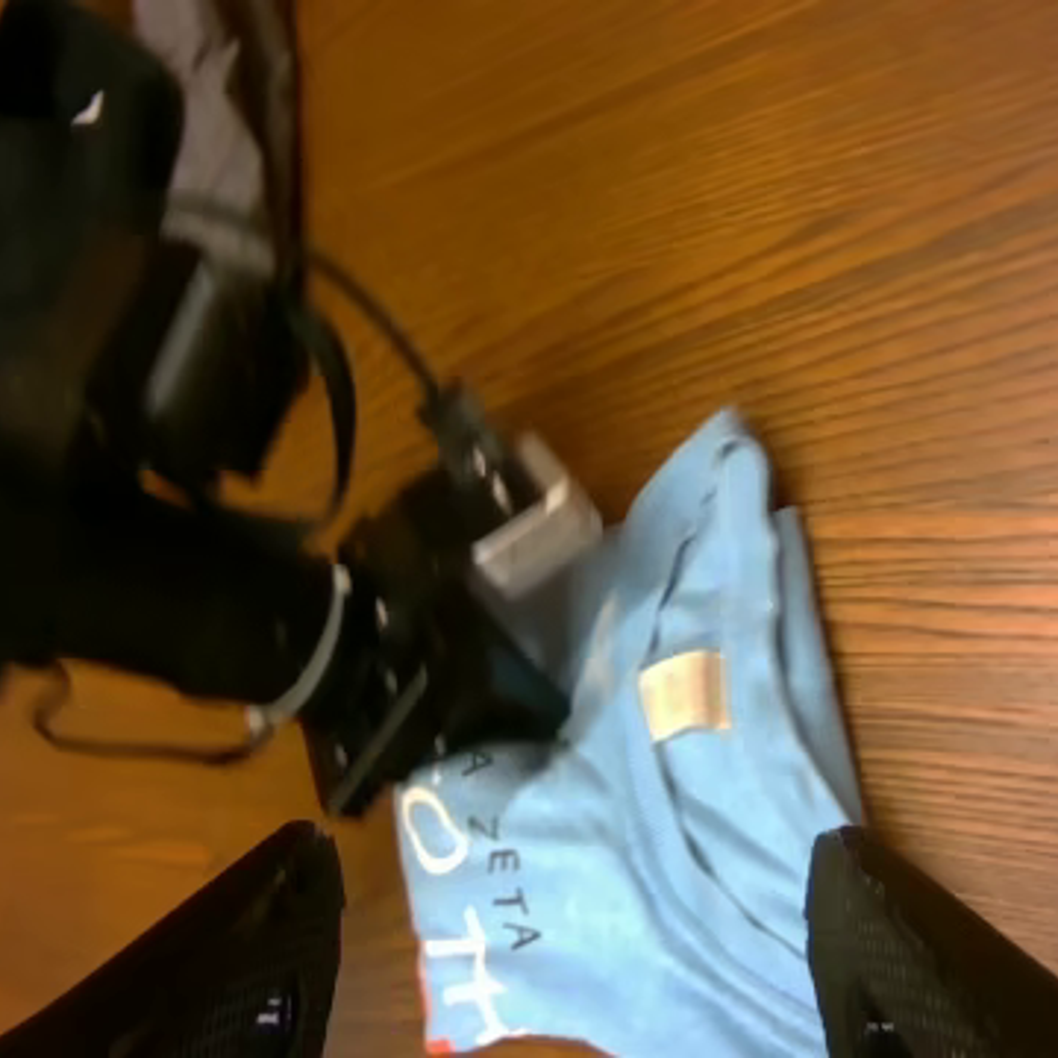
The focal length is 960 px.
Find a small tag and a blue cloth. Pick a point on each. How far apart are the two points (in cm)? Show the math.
Small tag: at (680, 686), depth ≈ 34.3 cm
Blue cloth: at (609, 847), depth ≈ 34.8 cm
Offset in the image plane ≈ 6.5 cm
Depth offset = 34.8 - 34.3 = 0.5 cm
Straight-line distance = sqrt(offset in the image plane^2 + depth offset^2) = sqrt(6.5^2 + 0.5^2) = 6.5 cm
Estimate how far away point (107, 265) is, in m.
0.259
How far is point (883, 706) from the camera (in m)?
0.338
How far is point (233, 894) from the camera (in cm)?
7.5
